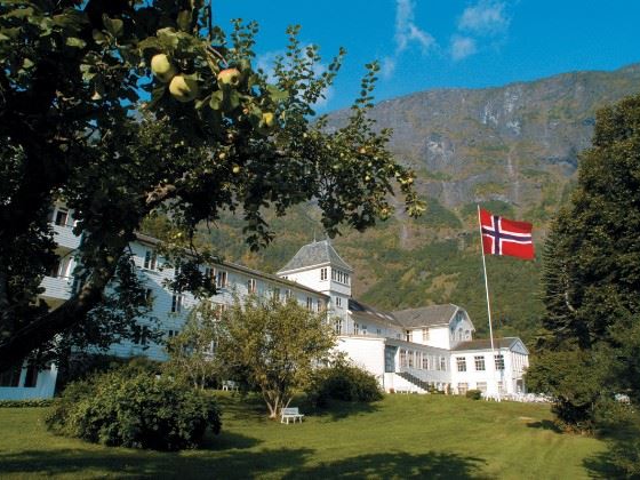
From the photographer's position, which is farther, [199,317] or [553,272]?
[553,272]

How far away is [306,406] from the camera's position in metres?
33.3

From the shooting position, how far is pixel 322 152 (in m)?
7.80

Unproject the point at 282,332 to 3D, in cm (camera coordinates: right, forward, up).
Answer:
(-213, 2774, -528)

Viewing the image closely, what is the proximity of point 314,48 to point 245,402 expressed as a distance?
28.8m

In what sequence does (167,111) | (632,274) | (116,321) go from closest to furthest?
(167,111) → (116,321) → (632,274)

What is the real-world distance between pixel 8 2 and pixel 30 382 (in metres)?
33.9

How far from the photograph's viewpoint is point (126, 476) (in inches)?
438

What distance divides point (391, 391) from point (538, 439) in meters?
27.8

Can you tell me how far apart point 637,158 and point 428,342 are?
53.5 metres

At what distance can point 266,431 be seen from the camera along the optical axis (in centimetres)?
2253

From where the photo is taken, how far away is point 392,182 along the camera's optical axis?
28.2 feet

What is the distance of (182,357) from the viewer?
2900 centimetres

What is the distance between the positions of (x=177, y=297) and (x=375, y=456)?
3140 cm

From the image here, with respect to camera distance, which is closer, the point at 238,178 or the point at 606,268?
the point at 238,178

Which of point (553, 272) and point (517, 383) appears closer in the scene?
point (553, 272)

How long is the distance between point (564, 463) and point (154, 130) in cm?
1696

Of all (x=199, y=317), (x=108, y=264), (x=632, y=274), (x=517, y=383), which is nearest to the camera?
(x=108, y=264)

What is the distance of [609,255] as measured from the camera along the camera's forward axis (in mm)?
21630

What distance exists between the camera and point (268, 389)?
2867 cm

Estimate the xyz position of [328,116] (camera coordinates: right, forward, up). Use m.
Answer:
(0.16, 9.07, 2.34)

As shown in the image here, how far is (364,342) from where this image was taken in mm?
51752

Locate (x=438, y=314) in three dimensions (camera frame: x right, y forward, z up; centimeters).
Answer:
(1797, 7260, -1137)
